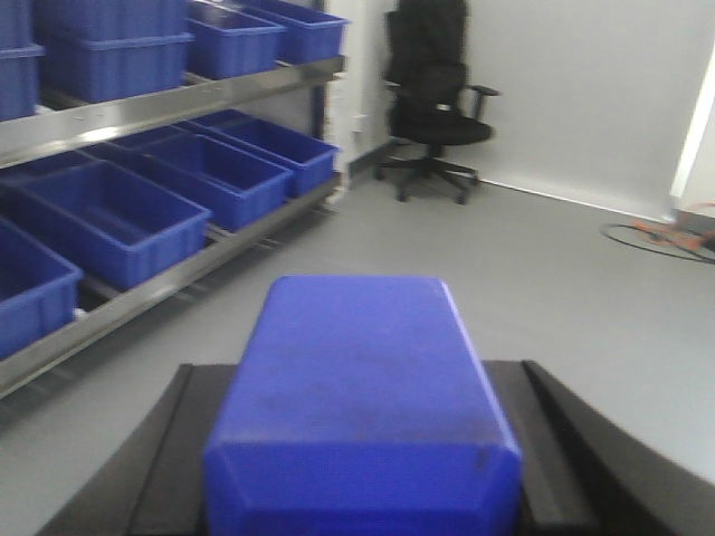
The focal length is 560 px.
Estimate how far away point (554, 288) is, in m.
2.350
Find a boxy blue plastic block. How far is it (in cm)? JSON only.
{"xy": [361, 424], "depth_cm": 7.7}
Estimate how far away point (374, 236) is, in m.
2.659
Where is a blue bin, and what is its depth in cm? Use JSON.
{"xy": [120, 226], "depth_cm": 187.8}
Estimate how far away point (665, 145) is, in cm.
287.0
